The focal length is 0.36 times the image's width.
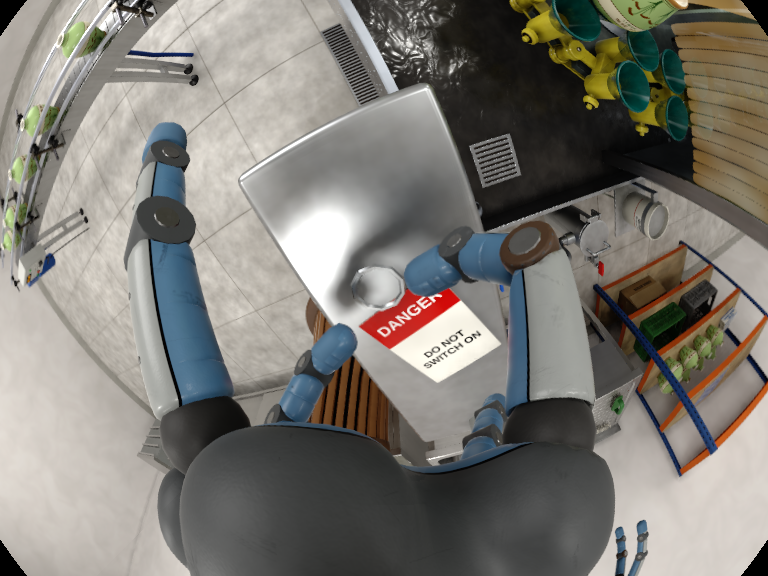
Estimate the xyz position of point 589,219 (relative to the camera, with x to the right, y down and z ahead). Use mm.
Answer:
(557, -186, 589)

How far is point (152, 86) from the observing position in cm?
89.4

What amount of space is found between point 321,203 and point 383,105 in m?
0.067

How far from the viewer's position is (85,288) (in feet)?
5.436

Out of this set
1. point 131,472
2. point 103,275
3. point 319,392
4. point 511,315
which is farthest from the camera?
point 131,472

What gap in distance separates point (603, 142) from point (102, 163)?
2.752 metres

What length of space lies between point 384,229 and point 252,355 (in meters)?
2.235

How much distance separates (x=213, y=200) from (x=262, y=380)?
160.2 cm

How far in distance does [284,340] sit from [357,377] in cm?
99.4

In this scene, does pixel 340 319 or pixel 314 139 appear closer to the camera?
pixel 314 139

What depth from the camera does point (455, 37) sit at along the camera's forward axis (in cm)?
45.4

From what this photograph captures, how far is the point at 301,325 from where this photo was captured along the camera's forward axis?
1.850 metres

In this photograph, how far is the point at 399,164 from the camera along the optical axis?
0.143 metres

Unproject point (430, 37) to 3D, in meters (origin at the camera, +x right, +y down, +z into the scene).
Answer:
(0.110, -0.592, 0.458)

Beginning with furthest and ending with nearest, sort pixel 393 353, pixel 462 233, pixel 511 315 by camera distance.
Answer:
pixel 393 353 → pixel 462 233 → pixel 511 315

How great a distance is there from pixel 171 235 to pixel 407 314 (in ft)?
0.528

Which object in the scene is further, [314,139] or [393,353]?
[393,353]

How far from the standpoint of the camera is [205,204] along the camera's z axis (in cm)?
134.9

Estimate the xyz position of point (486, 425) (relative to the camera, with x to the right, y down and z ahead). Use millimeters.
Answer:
(67, 90, 157)

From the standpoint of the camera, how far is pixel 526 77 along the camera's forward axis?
49.6 centimetres

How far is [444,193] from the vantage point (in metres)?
0.152

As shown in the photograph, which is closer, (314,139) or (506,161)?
(314,139)

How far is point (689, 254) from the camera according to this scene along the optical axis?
4.916ft
